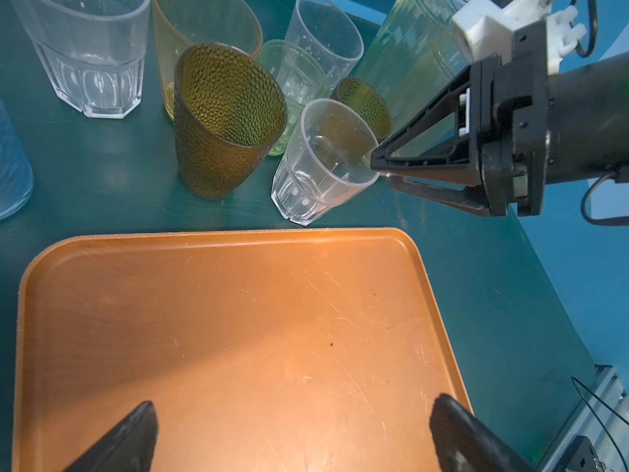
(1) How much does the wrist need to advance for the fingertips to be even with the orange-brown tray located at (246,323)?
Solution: About 12.0 centimeters.
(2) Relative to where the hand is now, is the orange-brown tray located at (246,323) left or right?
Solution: Left.
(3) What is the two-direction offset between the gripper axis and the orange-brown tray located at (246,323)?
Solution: 3.7 centimeters left, then 6.5 centimeters down.
